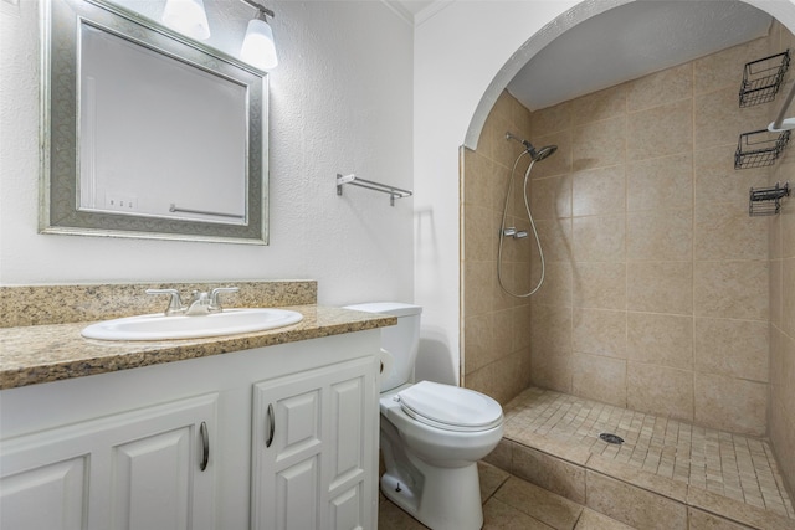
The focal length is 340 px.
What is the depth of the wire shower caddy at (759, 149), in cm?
180.9
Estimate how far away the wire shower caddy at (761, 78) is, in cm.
179.4
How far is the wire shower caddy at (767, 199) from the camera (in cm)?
169.7
